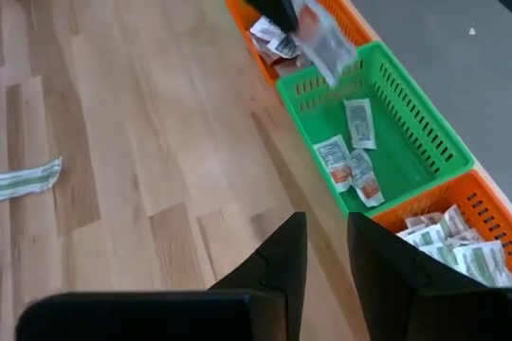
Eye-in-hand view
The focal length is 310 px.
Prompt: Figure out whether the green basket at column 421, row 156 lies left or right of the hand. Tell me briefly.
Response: Easy: right.

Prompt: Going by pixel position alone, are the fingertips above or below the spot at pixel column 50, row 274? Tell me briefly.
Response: The fingertips appear above the spot at pixel column 50, row 274 in the image.

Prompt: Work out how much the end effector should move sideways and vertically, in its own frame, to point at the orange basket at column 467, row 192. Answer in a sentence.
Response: You'd move 4.8 in to the right and 1.9 in down.

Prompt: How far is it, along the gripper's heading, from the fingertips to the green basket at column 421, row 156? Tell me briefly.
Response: Roughly 7.2 in ahead of the tips.

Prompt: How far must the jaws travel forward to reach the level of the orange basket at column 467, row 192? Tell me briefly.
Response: The orange basket at column 467, row 192: 5.1 in.

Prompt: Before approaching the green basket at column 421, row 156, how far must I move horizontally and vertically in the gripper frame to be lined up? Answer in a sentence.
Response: Aligning the claw with the green basket at column 421, row 156 in the gripper's own frame takes 4.1 in to the right and 1.4 in down.

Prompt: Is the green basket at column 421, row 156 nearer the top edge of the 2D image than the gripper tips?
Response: Yes.

